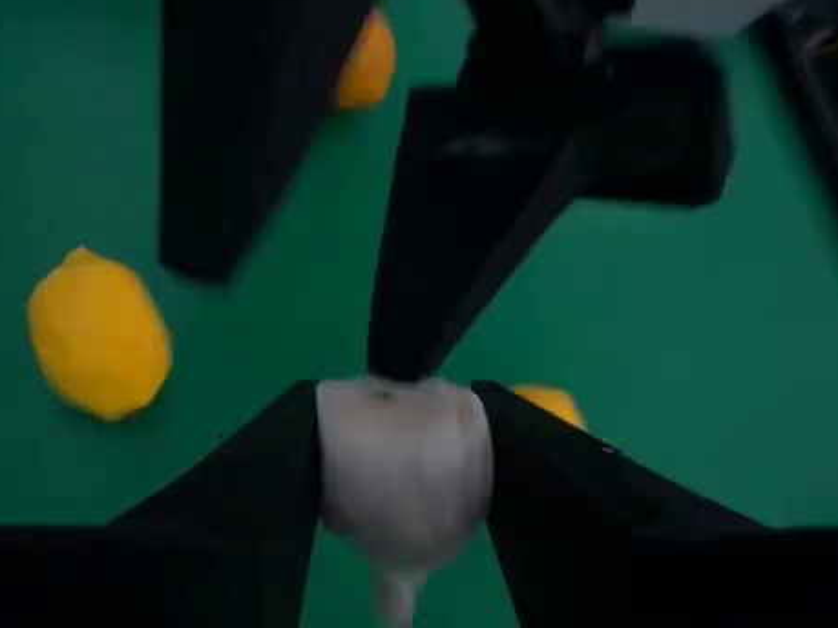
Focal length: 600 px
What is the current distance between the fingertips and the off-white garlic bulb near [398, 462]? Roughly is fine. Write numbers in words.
two centimetres
